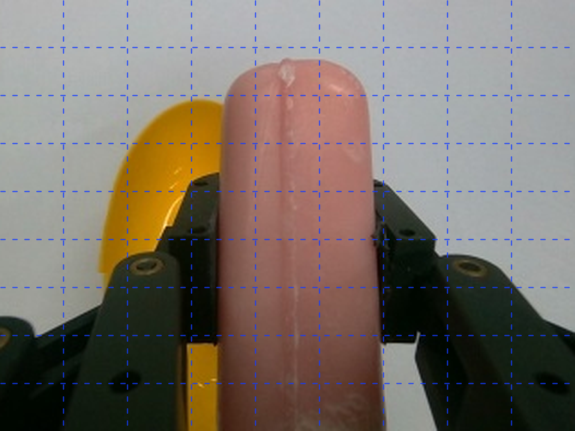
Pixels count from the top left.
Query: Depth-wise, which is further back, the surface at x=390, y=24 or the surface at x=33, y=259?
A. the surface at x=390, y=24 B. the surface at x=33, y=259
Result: A
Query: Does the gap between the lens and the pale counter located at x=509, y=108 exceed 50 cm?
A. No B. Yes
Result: A
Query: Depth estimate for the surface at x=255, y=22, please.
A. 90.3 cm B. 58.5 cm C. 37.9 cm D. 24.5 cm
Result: D
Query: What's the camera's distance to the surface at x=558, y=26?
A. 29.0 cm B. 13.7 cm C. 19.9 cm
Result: A
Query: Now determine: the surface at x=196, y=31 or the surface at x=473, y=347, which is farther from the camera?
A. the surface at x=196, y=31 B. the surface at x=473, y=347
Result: A
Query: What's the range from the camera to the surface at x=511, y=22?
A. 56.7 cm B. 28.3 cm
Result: B
